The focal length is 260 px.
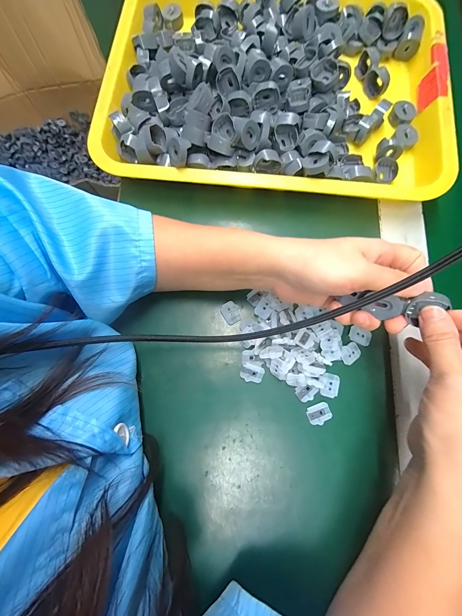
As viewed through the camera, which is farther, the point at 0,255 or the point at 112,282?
the point at 112,282

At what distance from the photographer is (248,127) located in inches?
10.75

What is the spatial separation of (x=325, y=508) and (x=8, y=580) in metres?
0.220

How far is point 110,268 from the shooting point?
21.6 cm

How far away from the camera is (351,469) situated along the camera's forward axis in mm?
235

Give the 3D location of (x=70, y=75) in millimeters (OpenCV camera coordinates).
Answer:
(-516, -742, 852)

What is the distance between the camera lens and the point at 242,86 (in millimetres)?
282

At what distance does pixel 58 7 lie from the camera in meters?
0.734

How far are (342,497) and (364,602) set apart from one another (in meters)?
0.066

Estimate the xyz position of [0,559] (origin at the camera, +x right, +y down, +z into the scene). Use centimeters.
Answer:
(-11.9, 13.0, 13.2)

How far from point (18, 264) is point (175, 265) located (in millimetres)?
107

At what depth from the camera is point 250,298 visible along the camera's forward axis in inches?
10.49

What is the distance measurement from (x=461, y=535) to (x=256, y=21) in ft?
1.693

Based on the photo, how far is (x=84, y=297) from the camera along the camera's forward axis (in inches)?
8.22

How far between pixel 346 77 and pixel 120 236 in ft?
1.056

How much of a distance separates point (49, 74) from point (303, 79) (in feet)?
3.280

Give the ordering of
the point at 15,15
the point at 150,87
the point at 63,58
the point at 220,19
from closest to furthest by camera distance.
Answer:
the point at 150,87 < the point at 220,19 < the point at 15,15 < the point at 63,58

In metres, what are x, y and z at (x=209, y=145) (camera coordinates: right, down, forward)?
(-0.022, -0.168, 0.275)

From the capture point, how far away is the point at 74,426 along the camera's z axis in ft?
0.579

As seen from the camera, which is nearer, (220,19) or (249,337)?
(249,337)

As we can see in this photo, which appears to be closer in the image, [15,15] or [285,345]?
[285,345]

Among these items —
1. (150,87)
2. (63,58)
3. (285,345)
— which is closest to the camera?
(285,345)

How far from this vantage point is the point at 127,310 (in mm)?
258
